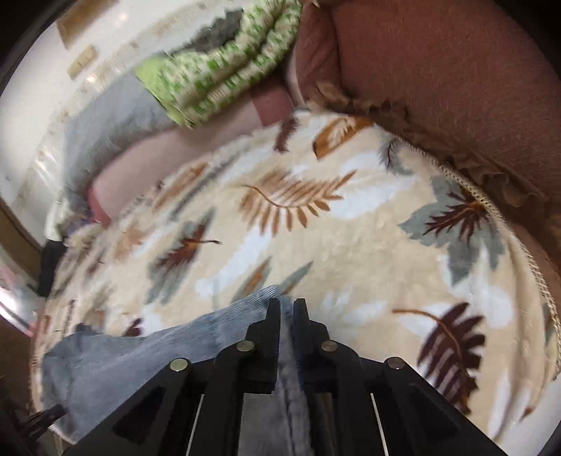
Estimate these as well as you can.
**Question:** Say the depth of the spot at pixel (118,182).
A) 21.0 in B) 13.2 in
**Answer:** A

**Question:** What's the depth to the spot at pixel (247,275)?
A) 15.5 in B) 8.8 in
**Answer:** B

**Question:** is the spot at pixel (182,172) further away than 9.3 in from cam
A) No B) Yes
**Answer:** B

**Question:** closer one? the spot at pixel (158,352) / the spot at pixel (248,389)
A) the spot at pixel (248,389) B) the spot at pixel (158,352)
**Answer:** A

**Question:** Measure how far the spot at pixel (182,172) and the spot at pixel (158,352) are from each other.
A) 7.9 in B) 19.9 in C) 12.6 in
**Answer:** B

**Question:** Estimate the distance from the camera to the spot at pixel (182,324).
A) 4.5 in B) 8.4 in
**Answer:** B

